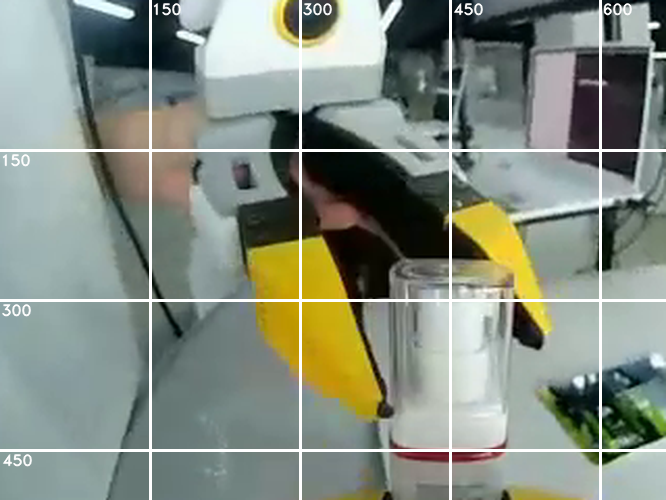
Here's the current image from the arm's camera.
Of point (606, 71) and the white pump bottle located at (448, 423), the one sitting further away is point (606, 71).
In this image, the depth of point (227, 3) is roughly 0.147 metres.
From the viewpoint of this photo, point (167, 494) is 0.331 metres away.
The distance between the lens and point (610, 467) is 0.270 metres.
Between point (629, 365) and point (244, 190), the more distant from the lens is point (629, 365).
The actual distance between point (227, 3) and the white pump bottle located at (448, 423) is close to 0.159 metres.
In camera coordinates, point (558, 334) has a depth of 0.472 metres.
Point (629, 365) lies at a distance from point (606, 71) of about 0.494 metres.
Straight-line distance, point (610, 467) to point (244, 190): 0.337 metres.
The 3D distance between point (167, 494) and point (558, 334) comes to 0.464 metres.
